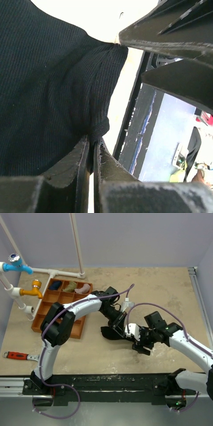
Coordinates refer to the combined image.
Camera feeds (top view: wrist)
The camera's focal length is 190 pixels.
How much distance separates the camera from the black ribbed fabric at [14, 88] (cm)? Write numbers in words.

fifteen centimetres

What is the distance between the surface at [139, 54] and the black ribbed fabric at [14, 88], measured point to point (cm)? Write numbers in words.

twenty-three centimetres

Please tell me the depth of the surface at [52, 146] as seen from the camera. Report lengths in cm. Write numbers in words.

sixteen centimetres

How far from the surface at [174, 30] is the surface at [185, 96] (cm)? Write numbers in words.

eight centimetres

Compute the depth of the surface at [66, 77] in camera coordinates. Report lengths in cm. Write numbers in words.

seventeen centimetres

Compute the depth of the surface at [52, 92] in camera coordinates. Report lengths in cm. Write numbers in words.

sixteen centimetres

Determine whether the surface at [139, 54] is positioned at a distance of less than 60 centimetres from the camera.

yes

